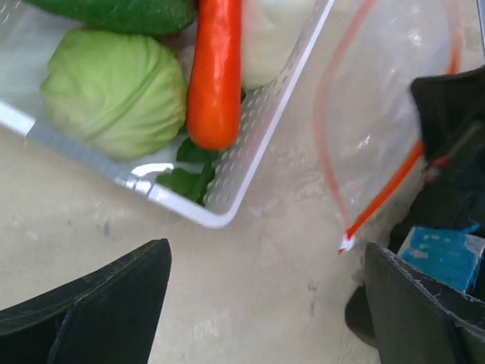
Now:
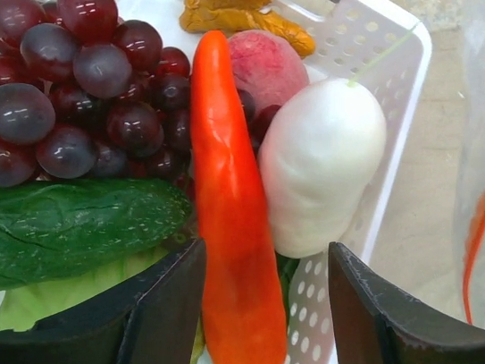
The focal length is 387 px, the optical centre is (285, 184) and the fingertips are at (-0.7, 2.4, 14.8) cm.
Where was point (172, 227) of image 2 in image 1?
[185, 20]
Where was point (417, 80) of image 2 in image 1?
out of view
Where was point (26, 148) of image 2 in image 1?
out of view
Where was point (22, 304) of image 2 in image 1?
[82, 43]
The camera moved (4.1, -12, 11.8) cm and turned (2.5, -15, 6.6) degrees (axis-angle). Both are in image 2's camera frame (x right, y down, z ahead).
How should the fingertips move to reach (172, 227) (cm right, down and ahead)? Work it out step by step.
In image 1: (185, 20)
Lens distortion: small
With the camera's turn undone = (185, 20) rotated by (-2.5, 15, -6.6) degrees = (273, 51)
Shift in y = 51 − 227 = -176 px
Pixels from centre = 51 − 184 = -133 px
Depth = (focal length × move down − pixels from centre × move ahead) / shift = (387 × (-12) − (-133) × 11.8) / (-176) = (-4644 − (-1569.4)) / (-176) = -3074.6 / (-176) = 17.5 cm
Right of the camera = (x − centre x) × depth / focal length = (172 − 285) × 17.5 / 387 = -5.1 cm
Down from the camera = (y − centre y) × depth / focal length = (227 − 184) × 17.5 / 387 = 1.9 cm
From the fingertips = (right, down, depth) − fingertips = (-5.1, 1.9, 17.5) − (-0.7, 2.4, 14.8) = (-4.4, -0.5, 2.7) cm
Between the fingers? no
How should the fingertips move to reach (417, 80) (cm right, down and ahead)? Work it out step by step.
In image 1: out of view, so can't triangulate
Depth ≈ 23.4 cm
Right of the camera = (x − centre x) × depth / focal length = (417 − 285) × 23.4 / 387 = 8.0 cm
Down from the camera = (y − centre y) × depth / focal length = (80 − 184) × 23.4 / 387 = -6.3 cm
From the fingertips = (right, down, depth) − fingertips = (8.0, -6.3, 23.4) − (-0.7, 2.4, 14.8) = (8.7, -8.7, 8.6) cm
Between the fingers? no
